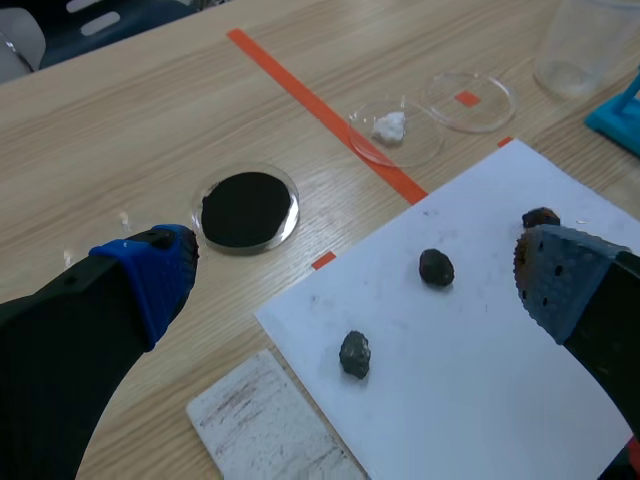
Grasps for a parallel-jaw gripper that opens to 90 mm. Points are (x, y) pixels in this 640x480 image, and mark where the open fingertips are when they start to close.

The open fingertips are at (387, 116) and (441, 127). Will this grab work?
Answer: No

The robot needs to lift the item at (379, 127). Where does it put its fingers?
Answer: [[362, 127], [415, 134]]

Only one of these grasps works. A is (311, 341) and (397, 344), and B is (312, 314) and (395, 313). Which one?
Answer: A

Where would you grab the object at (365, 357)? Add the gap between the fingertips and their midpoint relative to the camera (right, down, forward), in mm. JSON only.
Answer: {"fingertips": [[323, 351], [386, 361]], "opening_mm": 41, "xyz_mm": [20, 71, 257]}

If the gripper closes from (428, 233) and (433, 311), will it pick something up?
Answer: Yes

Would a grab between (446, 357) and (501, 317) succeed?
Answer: No

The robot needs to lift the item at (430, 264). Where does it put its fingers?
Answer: [[404, 256], [467, 286]]

